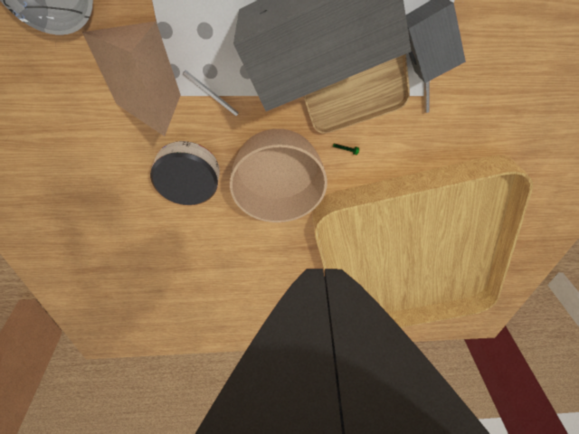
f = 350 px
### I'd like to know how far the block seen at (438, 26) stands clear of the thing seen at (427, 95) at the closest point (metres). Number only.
0.01

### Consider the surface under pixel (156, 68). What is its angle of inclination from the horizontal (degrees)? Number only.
90

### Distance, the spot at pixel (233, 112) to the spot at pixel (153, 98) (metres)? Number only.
0.12

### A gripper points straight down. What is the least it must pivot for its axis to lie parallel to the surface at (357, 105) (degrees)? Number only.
90

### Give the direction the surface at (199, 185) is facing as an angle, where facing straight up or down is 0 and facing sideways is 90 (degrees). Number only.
0

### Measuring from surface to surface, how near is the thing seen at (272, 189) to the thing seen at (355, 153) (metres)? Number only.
0.02

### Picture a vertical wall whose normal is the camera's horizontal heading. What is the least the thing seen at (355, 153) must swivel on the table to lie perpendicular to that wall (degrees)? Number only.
68

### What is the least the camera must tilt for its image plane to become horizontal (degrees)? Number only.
43

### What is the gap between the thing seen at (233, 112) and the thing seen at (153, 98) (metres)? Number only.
0.01

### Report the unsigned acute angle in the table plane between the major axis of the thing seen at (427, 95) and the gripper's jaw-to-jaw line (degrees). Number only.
75

